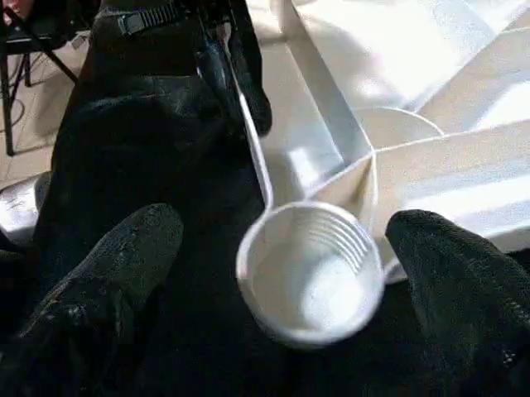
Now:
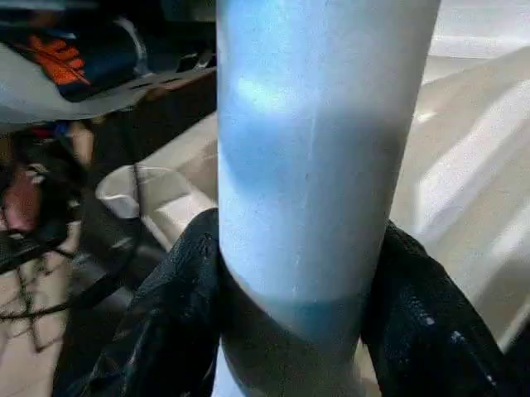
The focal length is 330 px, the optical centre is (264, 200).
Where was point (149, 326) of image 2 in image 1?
on the gripper
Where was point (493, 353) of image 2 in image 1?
on the gripper
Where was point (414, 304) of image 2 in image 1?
on the gripper
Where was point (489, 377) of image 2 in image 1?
on the gripper
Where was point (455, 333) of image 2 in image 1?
on the gripper
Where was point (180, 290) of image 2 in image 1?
on the gripper
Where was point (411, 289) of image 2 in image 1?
on the gripper
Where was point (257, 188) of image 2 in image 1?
out of view
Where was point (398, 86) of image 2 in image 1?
out of view
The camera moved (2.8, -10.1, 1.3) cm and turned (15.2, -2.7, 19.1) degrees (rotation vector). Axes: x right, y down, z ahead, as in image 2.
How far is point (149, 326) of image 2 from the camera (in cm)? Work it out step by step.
In image 1: it moves with the camera, so can't triangulate
Estimated depth ≈ 5.9 cm
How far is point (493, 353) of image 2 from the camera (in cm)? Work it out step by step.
In image 1: it moves with the camera, so can't triangulate
Estimated depth ≈ 5.7 cm
